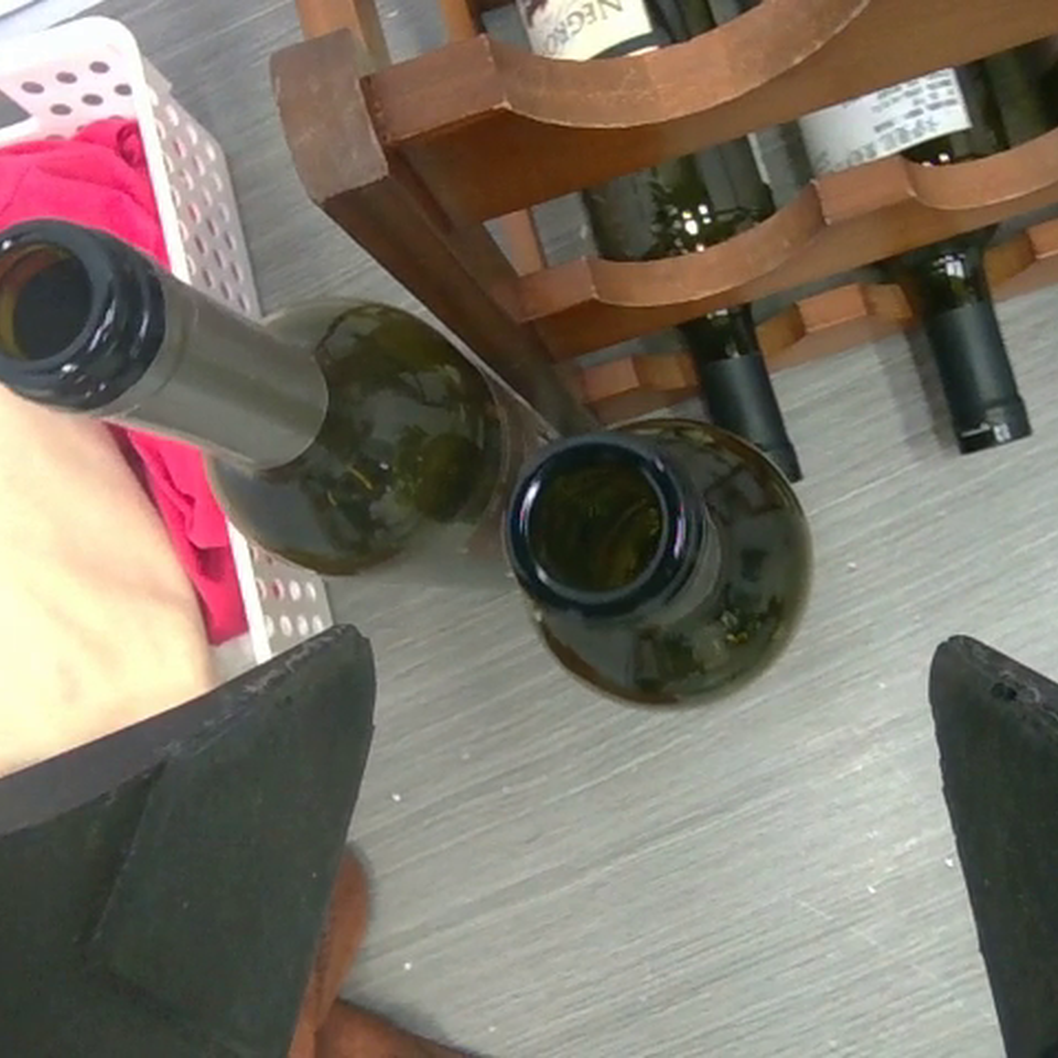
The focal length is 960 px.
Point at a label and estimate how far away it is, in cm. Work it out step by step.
Location: (902, 115)
Edges: (807, 148), (962, 96)
Span in the image = sqrt((962 - 807)**2 + (148 - 96)**2) = 163 px
True span ~ 5.9 cm
Distance from the camera = focal length * true span / span in the image = 960 * 5.9 / 163 = 34.7 cm
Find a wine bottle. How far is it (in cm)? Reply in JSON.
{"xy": [675, 208], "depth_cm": 36.3}
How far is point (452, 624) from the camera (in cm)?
42.6
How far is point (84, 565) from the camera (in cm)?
35.3
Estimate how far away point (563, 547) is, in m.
0.135
